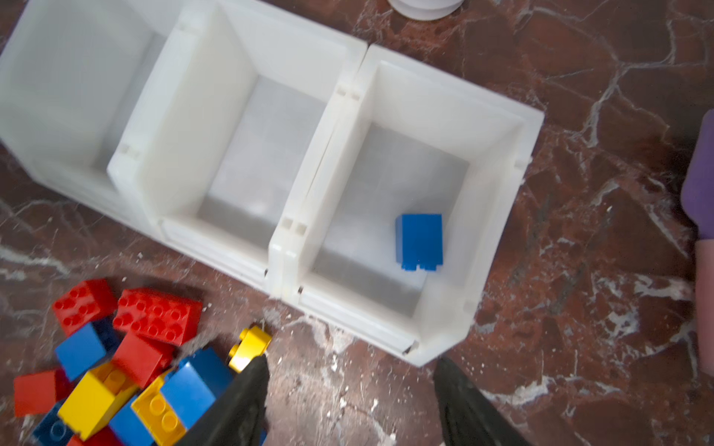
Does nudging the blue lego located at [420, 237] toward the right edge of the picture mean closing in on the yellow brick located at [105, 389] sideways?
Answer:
no
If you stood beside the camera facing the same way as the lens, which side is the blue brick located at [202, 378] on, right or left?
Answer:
left
